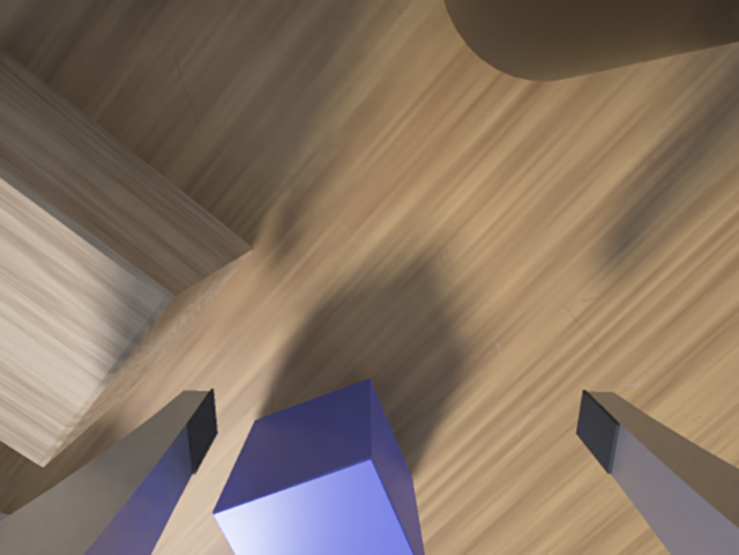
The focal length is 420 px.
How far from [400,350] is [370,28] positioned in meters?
0.10

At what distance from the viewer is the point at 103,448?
0.15 meters

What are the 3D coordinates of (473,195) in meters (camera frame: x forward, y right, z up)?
(0.131, 0.032, 0.025)

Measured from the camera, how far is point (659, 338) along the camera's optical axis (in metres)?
0.14

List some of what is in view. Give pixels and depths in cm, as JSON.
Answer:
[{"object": "cube", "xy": [322, 482], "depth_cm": 10.4}]

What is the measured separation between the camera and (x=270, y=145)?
5.01 inches

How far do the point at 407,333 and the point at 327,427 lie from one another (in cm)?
3.9

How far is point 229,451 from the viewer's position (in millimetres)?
150

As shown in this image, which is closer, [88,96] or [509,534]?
[88,96]

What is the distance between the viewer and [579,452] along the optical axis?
0.498 ft

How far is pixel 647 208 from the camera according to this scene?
0.13 metres

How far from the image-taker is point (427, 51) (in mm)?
122

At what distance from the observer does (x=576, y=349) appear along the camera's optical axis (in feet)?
0.47

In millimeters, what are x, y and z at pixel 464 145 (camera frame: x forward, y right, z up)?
(128, 29, 40)

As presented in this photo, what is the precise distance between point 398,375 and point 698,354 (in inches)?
4.01

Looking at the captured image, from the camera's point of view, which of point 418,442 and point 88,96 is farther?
point 418,442

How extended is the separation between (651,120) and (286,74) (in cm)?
10.9
